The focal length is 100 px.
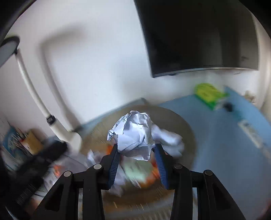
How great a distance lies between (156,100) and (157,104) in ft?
0.054

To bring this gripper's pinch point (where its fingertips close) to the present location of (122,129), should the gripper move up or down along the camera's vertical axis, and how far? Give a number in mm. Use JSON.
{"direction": "up", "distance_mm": 27}

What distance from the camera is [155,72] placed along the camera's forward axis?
245 mm

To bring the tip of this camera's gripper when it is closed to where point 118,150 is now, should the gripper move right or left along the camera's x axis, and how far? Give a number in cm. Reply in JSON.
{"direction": "left", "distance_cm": 2.1}

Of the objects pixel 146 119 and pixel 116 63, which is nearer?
pixel 146 119

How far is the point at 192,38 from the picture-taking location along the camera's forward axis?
195mm

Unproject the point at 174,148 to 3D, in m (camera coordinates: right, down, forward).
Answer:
(0.072, 0.053, 0.183)

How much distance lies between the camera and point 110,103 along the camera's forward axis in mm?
382

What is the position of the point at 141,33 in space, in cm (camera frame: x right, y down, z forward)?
(1.5, -27.7, 24.6)

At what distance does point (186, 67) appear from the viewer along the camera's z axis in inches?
9.70

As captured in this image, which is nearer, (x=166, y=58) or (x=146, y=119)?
(x=146, y=119)

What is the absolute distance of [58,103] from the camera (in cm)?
31.9

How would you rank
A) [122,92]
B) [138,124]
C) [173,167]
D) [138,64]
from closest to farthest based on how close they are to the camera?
[173,167] < [138,124] < [138,64] < [122,92]

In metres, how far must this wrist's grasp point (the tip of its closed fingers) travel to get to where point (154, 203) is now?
0.139

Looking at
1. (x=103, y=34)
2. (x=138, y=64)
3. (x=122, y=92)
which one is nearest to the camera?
(x=103, y=34)

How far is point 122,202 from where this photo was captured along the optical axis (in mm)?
169

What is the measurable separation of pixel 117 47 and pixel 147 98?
0.221 metres

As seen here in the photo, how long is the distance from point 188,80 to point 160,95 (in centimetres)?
14.4

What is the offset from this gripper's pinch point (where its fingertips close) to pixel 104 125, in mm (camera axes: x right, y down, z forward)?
(-92, -21, 162)

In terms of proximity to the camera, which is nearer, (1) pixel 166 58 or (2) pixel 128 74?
(1) pixel 166 58

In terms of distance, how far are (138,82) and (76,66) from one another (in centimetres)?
22.1

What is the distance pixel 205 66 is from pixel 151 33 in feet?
0.660

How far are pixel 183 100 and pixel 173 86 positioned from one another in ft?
0.236

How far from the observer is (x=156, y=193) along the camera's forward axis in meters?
0.173

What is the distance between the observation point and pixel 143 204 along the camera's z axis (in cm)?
16.1

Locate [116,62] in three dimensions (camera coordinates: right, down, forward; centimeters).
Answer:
(-6.4, -18.6, 29.5)

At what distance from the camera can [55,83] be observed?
0.271 metres
